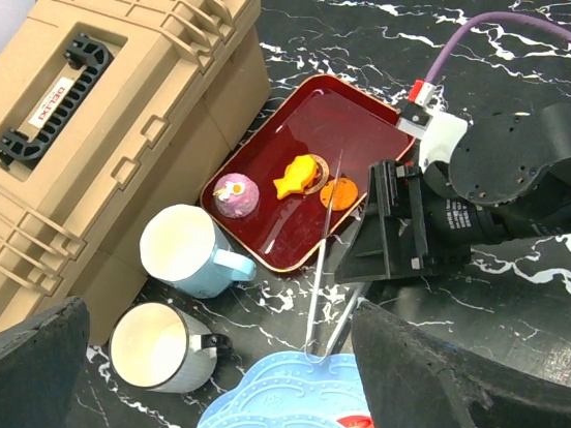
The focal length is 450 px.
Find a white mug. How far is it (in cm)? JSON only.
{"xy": [164, 346], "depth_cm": 43.9}
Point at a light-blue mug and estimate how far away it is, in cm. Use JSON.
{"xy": [189, 258], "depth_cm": 44.5}
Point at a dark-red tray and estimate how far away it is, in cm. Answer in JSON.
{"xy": [329, 118], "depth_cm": 57.1}
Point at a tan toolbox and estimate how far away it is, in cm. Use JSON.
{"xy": [97, 124], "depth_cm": 39.7}
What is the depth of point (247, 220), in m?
0.56
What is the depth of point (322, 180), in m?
0.54
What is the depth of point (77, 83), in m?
0.42
